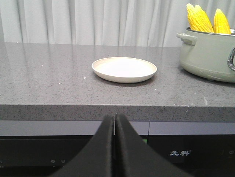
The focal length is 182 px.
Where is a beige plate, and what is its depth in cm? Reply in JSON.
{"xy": [124, 69], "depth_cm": 59.3}
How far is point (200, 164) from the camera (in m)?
0.483
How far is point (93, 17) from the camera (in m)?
0.945
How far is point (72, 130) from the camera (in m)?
0.422
